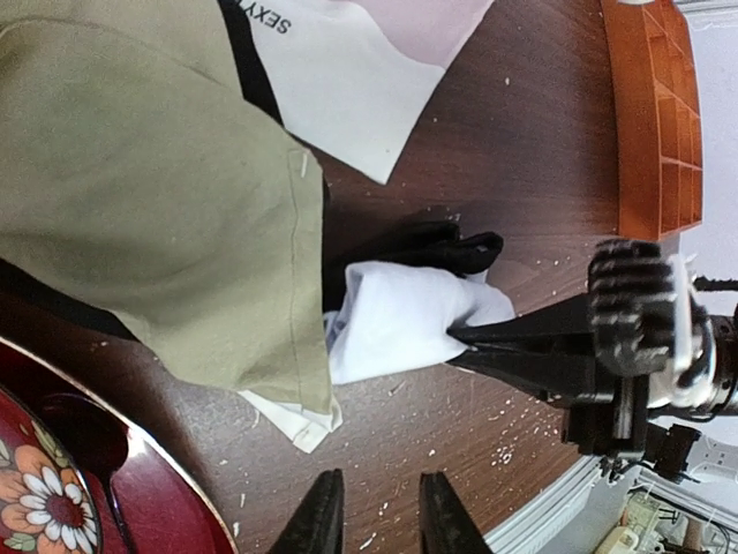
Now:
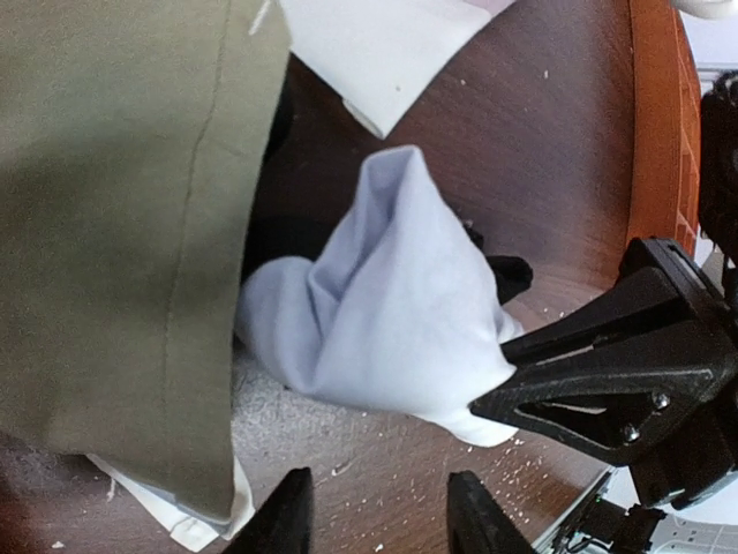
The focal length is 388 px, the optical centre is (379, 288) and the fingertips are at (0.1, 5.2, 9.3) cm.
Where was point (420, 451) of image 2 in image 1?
[450, 376]
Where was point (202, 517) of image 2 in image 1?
[316, 416]
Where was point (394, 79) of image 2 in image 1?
[384, 145]
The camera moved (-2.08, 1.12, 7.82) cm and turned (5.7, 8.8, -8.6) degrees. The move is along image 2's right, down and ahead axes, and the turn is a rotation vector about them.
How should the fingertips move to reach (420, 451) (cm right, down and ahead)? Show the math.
Match in image 1: (450, 376)
Lens distortion: small
Corrected for the turn = (450, 376) rotated by (-5.7, -8.8, 8.6) degrees = (374, 421)
Disparity in x = 374 - 420 = -46 px
Pixels from centre = 374 - 379 = -5 px
Depth = (focal length * move right - pixels from centre * move ahead) / disparity = (388 * (-2.08) - (-5) * 7.82) / (-46) = (-807.04 - (-39.1)) / (-46) = -767.94 / (-46) = 16.7 cm
Right of the camera ~ 1.9 cm
Down from the camera ~ 7.5 cm
From the fingertips = (right, down, depth) - fingertips = (1.9, 7.5, 16.7) - (0.1, 5.2, 9.3) = (1.8, 2.3, 7.4) cm
Between the fingers? no
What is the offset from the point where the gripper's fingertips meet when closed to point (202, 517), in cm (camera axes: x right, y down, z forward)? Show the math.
Match in image 1: (316, 416)
Lens distortion: too large to triangulate
Estimated depth ~ 7.7 cm
Right of the camera ~ -4.3 cm
Down from the camera ~ 5.6 cm
From the fingertips = (right, down, depth) - fingertips = (-4.3, 5.6, 7.7) - (0.1, 5.2, 9.3) = (-4.4, 0.4, -1.6) cm
Between the fingers? maybe
